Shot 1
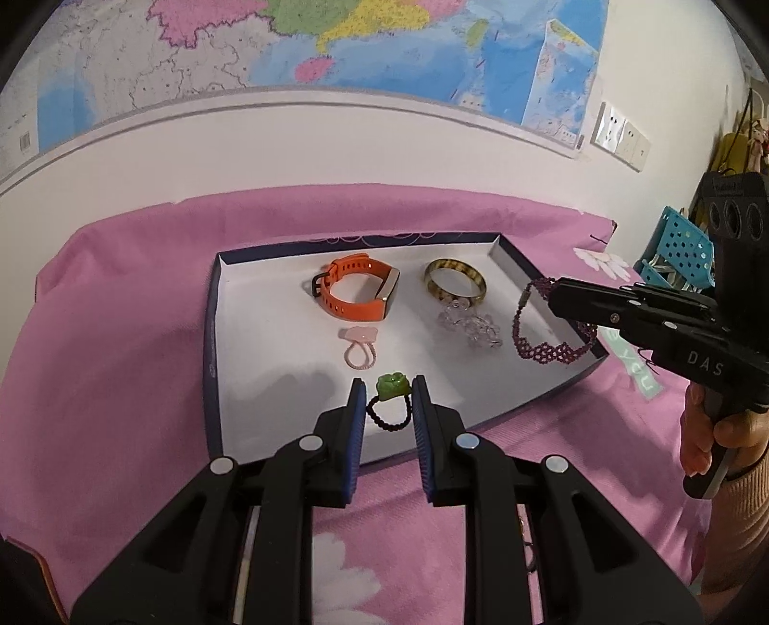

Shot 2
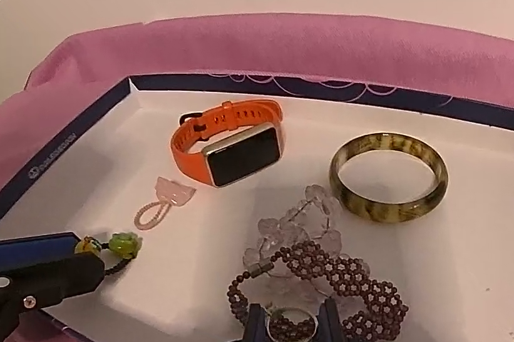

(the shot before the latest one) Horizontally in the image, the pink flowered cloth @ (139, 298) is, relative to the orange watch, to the left.
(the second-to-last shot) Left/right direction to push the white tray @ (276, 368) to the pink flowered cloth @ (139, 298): left.
